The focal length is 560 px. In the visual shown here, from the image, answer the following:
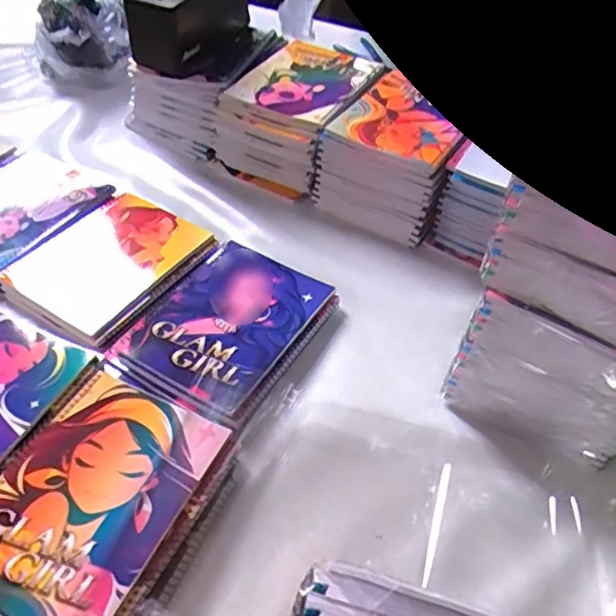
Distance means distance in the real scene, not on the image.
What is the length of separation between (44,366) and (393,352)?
35.1 centimetres

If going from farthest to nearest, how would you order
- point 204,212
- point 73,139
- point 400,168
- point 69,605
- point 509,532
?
point 73,139 > point 204,212 > point 400,168 > point 509,532 > point 69,605

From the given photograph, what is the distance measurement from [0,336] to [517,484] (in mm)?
513

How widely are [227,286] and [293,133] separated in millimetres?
216

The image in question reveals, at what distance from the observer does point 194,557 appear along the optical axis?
1.473 feet

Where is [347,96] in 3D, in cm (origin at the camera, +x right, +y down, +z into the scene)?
(5.1, -27.5, 73.3)

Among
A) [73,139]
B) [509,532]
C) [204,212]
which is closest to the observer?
[509,532]

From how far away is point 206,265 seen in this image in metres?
0.648

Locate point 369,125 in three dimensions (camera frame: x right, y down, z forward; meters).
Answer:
(0.075, -0.223, 0.689)

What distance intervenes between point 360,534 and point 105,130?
0.660 metres

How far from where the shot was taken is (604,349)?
42.0cm

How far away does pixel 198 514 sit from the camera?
46.2 centimetres

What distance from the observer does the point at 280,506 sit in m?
0.485

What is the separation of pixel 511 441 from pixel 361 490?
0.523 feet

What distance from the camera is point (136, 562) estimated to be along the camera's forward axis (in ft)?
1.383

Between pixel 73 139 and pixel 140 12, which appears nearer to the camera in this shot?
pixel 140 12

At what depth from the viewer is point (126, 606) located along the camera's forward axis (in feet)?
1.344

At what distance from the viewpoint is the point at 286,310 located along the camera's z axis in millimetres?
605

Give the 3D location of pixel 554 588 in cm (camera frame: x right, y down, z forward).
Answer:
(19.8, 22.5, 45.2)

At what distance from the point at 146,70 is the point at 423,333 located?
492mm

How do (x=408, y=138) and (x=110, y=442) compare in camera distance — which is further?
(x=408, y=138)

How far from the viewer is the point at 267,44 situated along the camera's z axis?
2.681ft

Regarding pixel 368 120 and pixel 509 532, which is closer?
pixel 509 532
